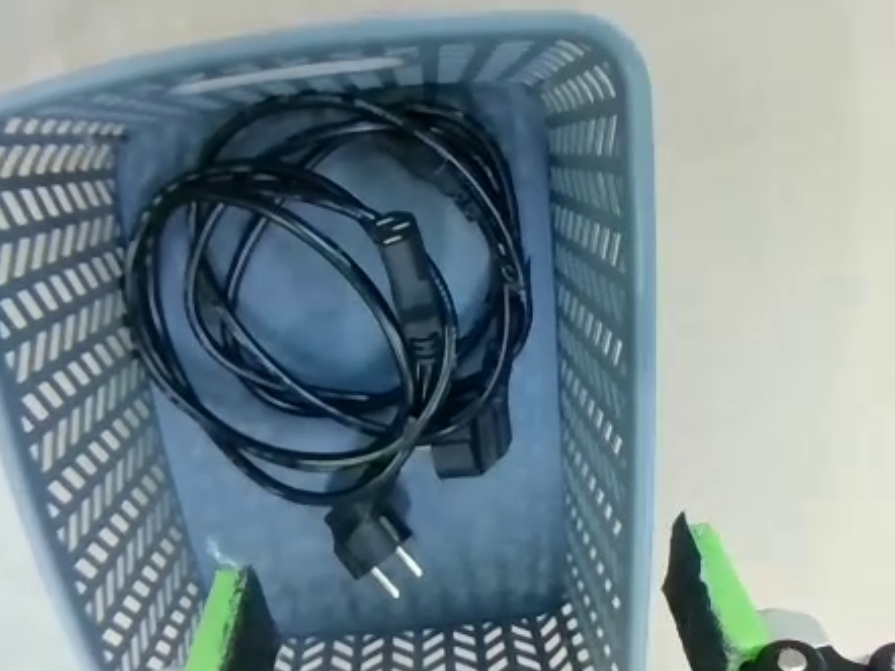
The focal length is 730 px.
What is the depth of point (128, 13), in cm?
28.4
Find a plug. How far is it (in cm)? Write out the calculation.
Pixel: (369, 532)
Edges: (341, 559), (405, 541)
Size in pixels = sqrt((405 - 341)**2 + (559 - 541)**2) = 66 px
True size ~ 3.5 cm
Distance from the camera = focal length * true size / size in pixels = 730 * 3.5 / 66 = 38.7 cm
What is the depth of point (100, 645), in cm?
26.1
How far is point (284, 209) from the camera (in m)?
0.300
